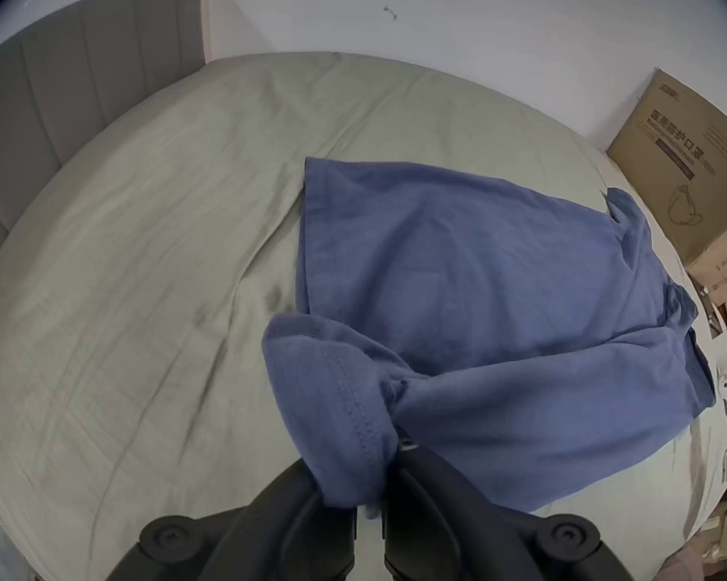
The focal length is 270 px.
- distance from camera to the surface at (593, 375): 17 cm
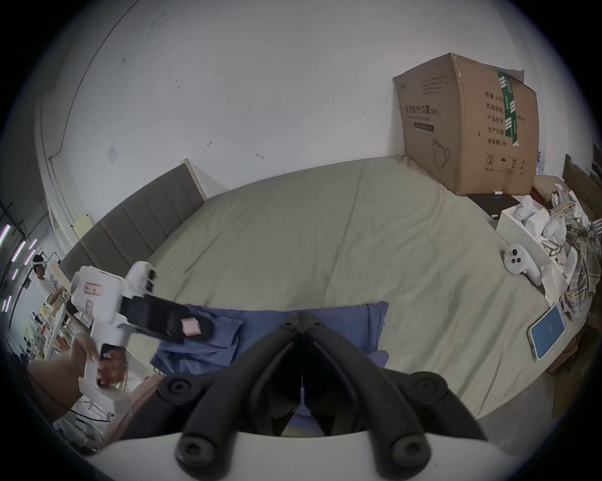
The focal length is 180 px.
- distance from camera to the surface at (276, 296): 36 cm
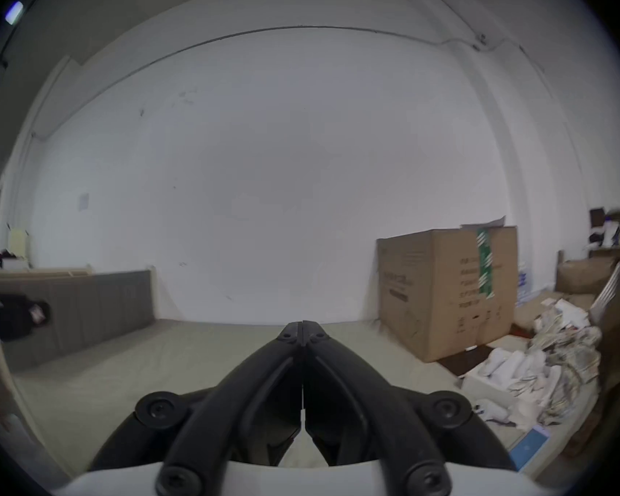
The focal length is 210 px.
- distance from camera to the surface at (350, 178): 126 cm
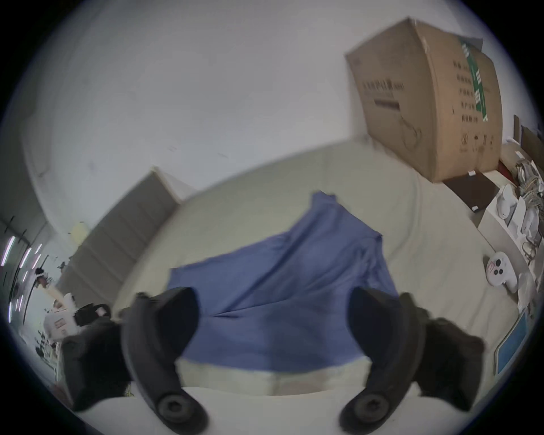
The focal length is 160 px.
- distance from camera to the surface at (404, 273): 23 cm
